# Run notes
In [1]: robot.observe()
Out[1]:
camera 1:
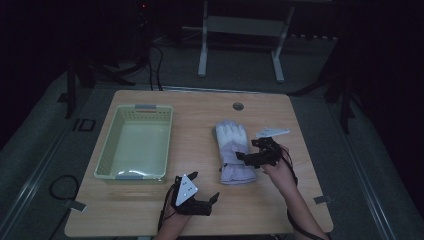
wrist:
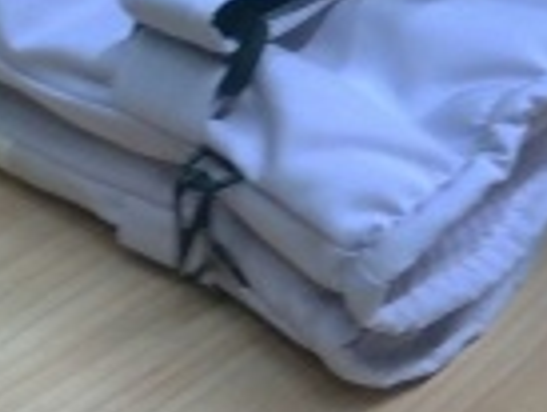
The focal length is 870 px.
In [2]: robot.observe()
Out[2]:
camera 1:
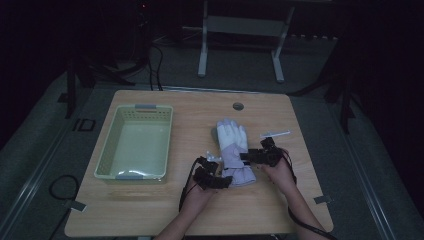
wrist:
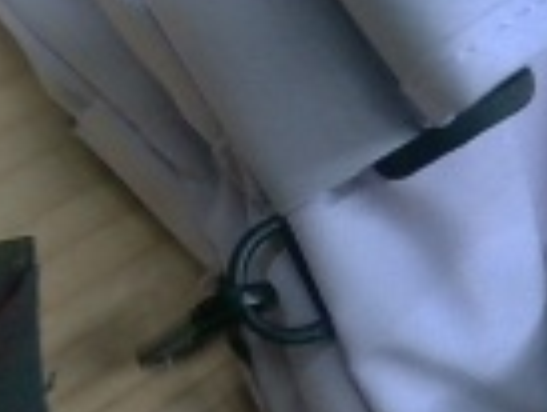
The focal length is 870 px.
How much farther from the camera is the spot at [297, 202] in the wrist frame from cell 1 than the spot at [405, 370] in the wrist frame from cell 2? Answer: 65 mm
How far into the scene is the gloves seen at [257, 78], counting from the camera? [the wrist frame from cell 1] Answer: 168 mm
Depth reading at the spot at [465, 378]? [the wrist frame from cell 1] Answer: 190 mm
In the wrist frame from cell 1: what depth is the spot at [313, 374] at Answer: 187 mm
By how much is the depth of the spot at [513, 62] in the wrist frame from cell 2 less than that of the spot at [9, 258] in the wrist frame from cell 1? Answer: 133 mm
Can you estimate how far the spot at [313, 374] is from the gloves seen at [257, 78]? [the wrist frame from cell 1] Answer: 64 mm
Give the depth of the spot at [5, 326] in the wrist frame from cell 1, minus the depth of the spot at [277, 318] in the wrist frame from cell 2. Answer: 96 mm
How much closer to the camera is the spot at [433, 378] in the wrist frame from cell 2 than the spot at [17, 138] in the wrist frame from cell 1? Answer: 135 mm
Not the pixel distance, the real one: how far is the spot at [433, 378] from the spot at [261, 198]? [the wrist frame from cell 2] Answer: 26 mm
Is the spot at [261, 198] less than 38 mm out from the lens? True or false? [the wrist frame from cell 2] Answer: False
